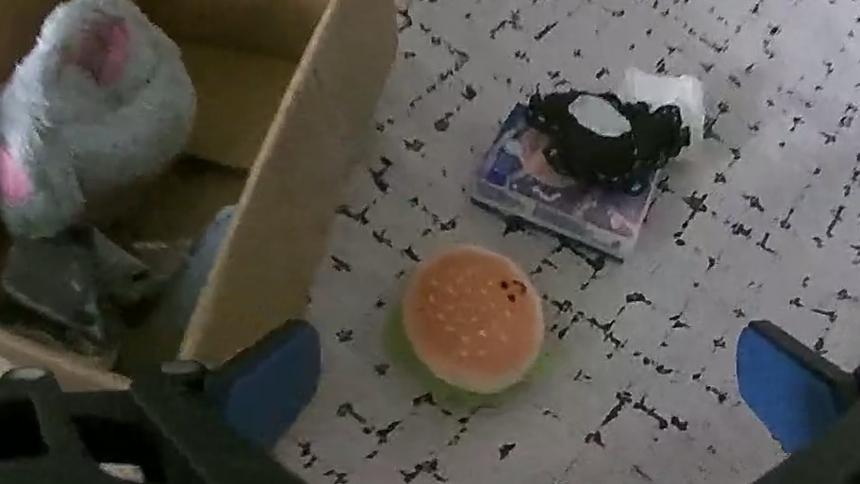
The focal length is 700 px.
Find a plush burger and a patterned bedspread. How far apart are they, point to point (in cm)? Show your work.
Plush burger: at (471, 329), depth ≈ 23.2 cm
Patterned bedspread: at (725, 3), depth ≈ 40.0 cm
Difference across the image ≈ 20.3 cm
Depth difference = 40.0 − 23.2 = 16.8 cm
Distance = √(difference across the image² + depth difference²) = √(20.3² + 16.8²) = 26.4 cm
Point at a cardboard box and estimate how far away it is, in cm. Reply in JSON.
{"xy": [310, 118], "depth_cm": 21.6}
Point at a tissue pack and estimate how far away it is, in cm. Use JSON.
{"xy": [565, 191], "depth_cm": 28.2}
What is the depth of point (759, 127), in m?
0.349
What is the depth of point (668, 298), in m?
0.276
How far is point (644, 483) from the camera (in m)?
0.224
